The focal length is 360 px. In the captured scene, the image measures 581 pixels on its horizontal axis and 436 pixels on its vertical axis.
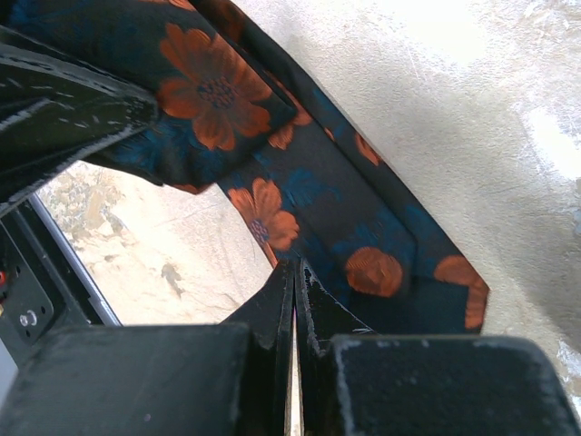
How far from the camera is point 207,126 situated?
13.2 centimetres

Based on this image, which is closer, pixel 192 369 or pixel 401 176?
pixel 192 369

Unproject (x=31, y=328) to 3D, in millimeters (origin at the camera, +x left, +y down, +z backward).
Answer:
(223, 87, -295)

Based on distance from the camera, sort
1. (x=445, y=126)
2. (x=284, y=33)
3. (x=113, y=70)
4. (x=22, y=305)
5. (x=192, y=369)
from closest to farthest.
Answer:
(x=192, y=369), (x=113, y=70), (x=445, y=126), (x=284, y=33), (x=22, y=305)

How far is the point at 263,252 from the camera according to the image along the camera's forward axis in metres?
0.187

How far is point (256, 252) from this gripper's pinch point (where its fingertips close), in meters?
0.046

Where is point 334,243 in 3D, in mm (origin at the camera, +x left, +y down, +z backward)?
(-16, 9, -158)

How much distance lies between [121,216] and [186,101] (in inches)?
5.65

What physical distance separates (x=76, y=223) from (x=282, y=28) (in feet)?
0.670

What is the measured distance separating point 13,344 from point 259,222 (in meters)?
0.296

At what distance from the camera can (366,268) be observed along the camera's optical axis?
153 mm

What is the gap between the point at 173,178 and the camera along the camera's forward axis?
14.2 cm

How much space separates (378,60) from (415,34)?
0.016 metres

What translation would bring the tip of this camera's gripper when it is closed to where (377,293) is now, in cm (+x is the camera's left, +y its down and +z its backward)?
(-3.5, 1.2, -0.3)

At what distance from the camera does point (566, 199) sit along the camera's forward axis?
4.90 inches

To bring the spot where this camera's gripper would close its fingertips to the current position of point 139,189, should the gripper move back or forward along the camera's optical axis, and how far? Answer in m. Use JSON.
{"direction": "forward", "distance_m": 0.073}

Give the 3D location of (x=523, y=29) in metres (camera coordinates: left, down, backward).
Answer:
(-0.078, -0.067, -0.122)

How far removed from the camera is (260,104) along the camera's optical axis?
134mm

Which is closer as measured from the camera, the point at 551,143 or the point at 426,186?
the point at 551,143

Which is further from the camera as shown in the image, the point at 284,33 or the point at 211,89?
the point at 284,33

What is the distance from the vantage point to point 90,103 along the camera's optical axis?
103mm

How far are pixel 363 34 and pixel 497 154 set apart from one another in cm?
7.2

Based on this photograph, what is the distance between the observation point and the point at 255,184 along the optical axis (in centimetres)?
17.0

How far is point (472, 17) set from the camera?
0.419 feet

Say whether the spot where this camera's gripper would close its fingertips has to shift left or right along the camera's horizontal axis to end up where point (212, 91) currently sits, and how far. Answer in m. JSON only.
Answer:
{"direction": "left", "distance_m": 0.028}

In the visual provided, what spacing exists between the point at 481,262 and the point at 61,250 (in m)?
0.289

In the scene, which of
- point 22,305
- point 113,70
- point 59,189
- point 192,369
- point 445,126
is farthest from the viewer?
point 22,305
